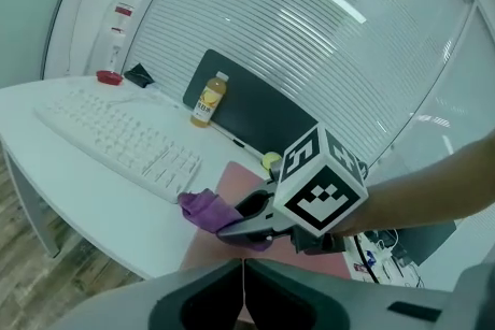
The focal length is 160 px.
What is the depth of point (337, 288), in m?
0.060
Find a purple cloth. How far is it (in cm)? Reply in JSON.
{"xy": [204, 209], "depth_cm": 21.9}
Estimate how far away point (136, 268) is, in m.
0.152
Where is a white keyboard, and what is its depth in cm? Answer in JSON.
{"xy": [107, 128], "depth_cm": 23.9}
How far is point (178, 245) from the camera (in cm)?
20.5
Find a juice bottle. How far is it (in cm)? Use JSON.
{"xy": [216, 86], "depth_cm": 47.9}
